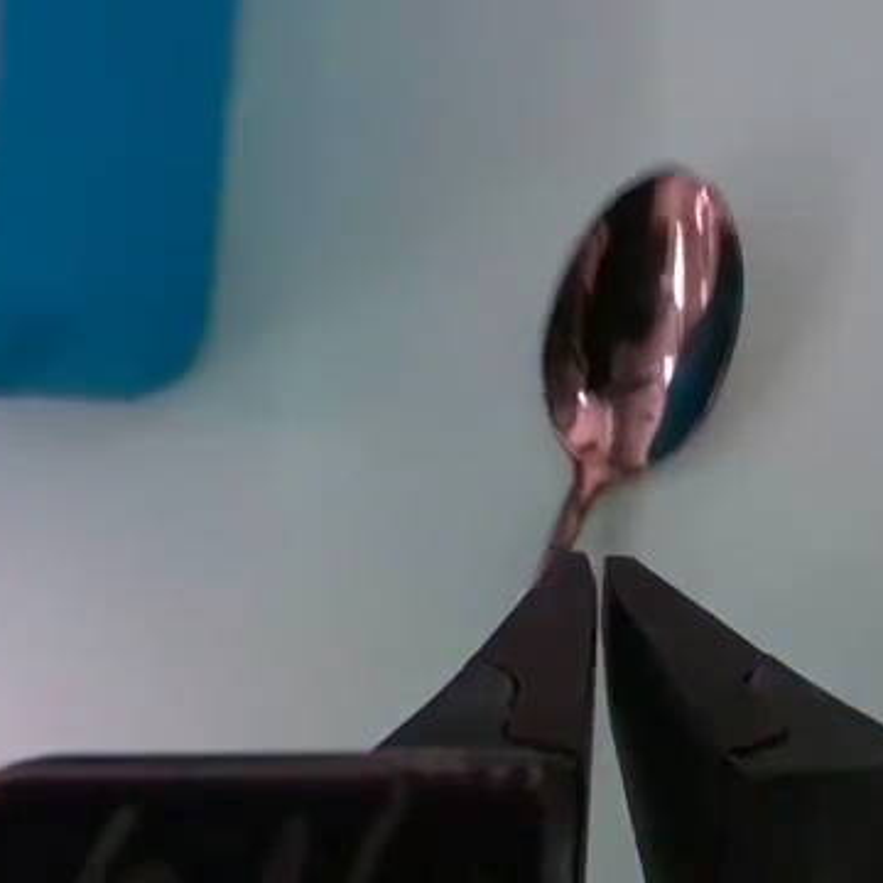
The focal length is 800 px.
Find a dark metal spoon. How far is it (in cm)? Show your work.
Pixel: (646, 320)
Opposite edges: (593, 503), (687, 173)
Apparent size = √((687 − 593)² + (503 − 173)²) = 343 px
Physical size ≈ 6.0 cm
Distance = focal length × physical size ÷ apparent size = 800 × 6.0 ÷ 343 = 14.0 cm
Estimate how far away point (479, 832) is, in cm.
3.5
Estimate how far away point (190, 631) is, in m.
0.16
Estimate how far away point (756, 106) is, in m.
0.15
